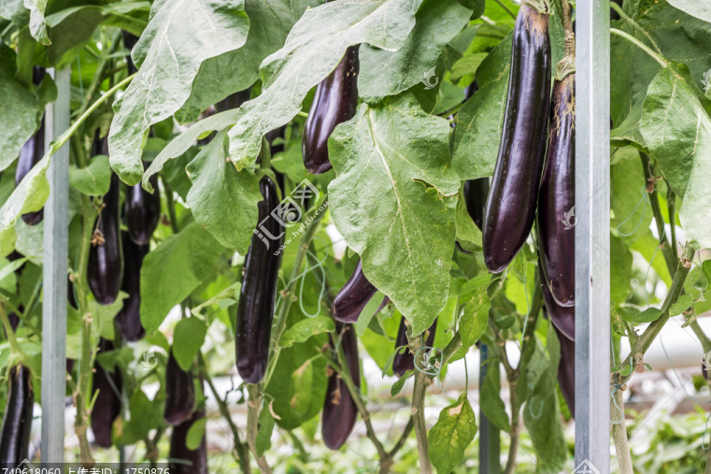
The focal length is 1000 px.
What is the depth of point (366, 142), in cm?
93.2
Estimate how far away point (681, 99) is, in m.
0.903
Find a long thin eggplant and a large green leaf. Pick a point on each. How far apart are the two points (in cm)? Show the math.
Long thin eggplant: pixel (519, 141), depth ≈ 88.6 cm
Large green leaf: pixel (398, 203), depth ≈ 89.9 cm
Difference across the image ≈ 11.9 cm
Depth difference = 89.9 - 88.6 = 1.3 cm
Total distance = √(difference across the image² + depth difference²) = √(11.9² + 1.3²) = 12.0 cm
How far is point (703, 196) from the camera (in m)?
0.827
